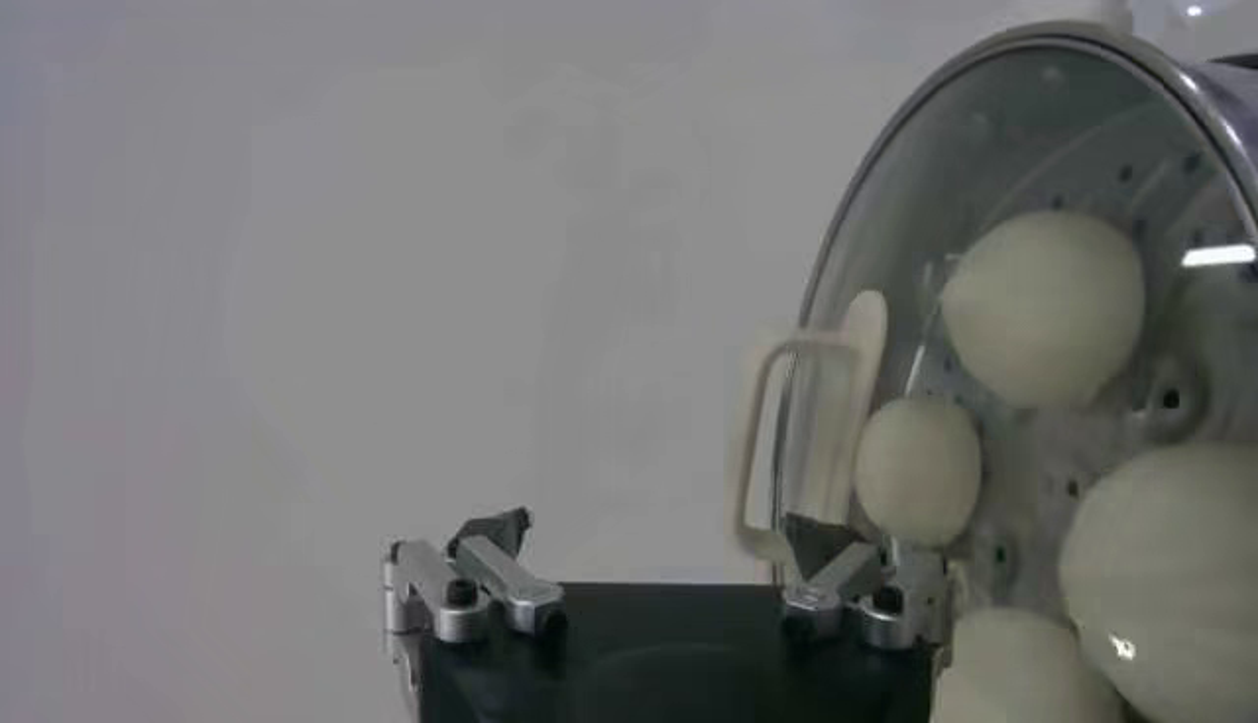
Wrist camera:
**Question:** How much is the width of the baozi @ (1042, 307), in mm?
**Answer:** 65 mm

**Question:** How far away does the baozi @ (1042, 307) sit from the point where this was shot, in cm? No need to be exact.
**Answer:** 22 cm

